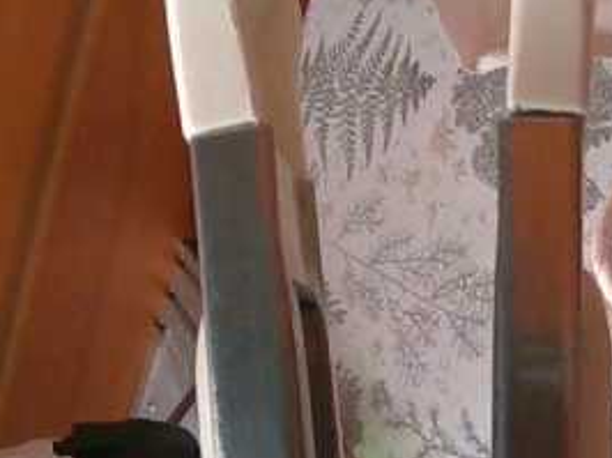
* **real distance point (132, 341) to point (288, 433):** 71.7 cm
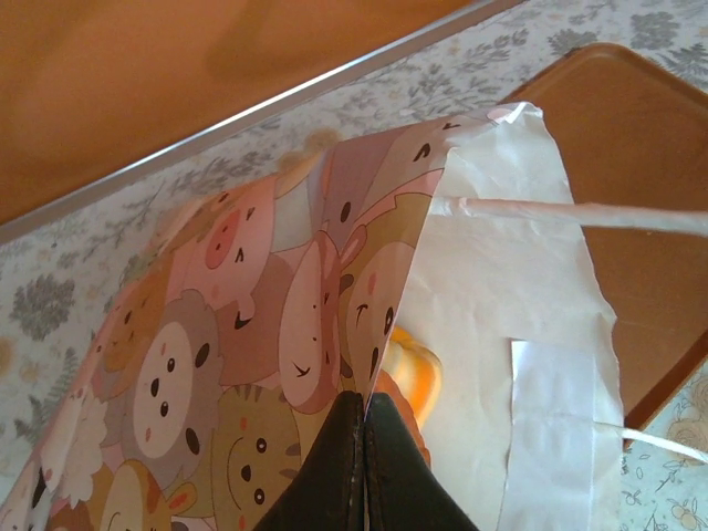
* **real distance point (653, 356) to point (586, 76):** 29.9 cm
